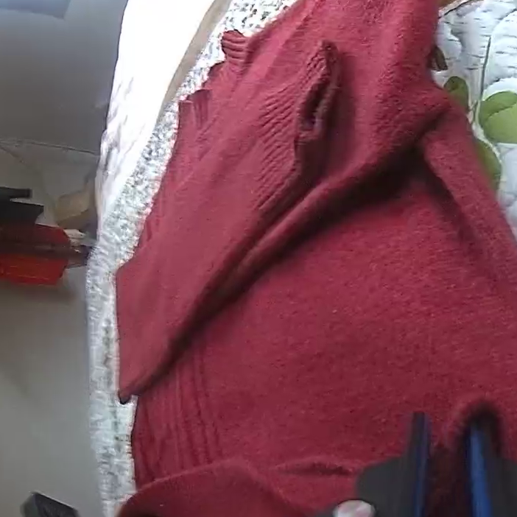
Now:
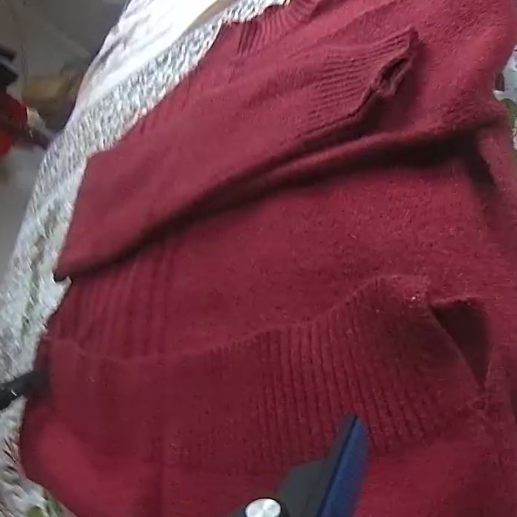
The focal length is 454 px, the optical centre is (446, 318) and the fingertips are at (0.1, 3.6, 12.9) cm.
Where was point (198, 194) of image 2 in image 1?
[196, 296]
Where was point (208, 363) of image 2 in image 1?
[259, 466]
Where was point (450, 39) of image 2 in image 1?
[366, 36]
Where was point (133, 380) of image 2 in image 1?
[208, 491]
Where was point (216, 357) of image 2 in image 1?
[263, 459]
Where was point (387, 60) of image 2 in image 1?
[305, 93]
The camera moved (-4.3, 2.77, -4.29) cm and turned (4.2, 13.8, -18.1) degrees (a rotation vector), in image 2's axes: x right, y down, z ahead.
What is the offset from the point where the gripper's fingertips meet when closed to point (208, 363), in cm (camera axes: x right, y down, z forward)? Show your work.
In image 1: (259, 466)
Lens distortion: large, but it has little effect on this depth
With the camera's turn undone = (259, 466) rotated by (-4.2, -13.8, 18.1) degrees = (56, 433)
Shift in x = 56 - 208 = -152 px
Pixels from centre = 56 - 446 = -390 px
Depth = (focal length * move right - pixels from centre * move ahead) / shift = (454 * (-4.3) - (-390) * (-4.29)) / (-152) = (-1952.2 - 1673.1) / (-152) = -3625.3 / (-152) = 23.9 cm
Right of the camera ~ -14.0 cm
Down from the camera ~ 2.6 cm
From the fingertips = (right, down, depth) - fingertips = (-14.0, 2.6, 23.9) - (0.1, 3.6, 12.9) = (-14.1, -1.0, 11.0) cm
Would closing now pinch that exact spot? no
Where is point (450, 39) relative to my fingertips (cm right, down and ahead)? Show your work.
In image 1: (366, 36)
Lens distortion: large, but it has little effect on this depth
With the camera's turn undone = (366, 36) rotated by (-4.2, -13.8, 18.1) degrees = (345, 40)
Shift in x = 345 - 450 = -105 px
Pixels from centre = 345 - 446 = -101 px
Depth = (focal length * move right - pixels from centre * move ahead) / shift = (454 * (-4.3) - (-101) * (-4.29)) / (-105) = (-1952.2 - 433.29) / (-105) = -2385.49 / (-105) = 22.7 cm
Right of the camera ~ 0.2 cm
Down from the camera ~ -16.1 cm
From the fingertips = (right, down, depth) - fingertips = (0.2, -16.1, 22.7) - (0.1, 3.6, 12.9) = (0.1, -19.7, 9.8) cm
Would closing now pinch that exact spot? no
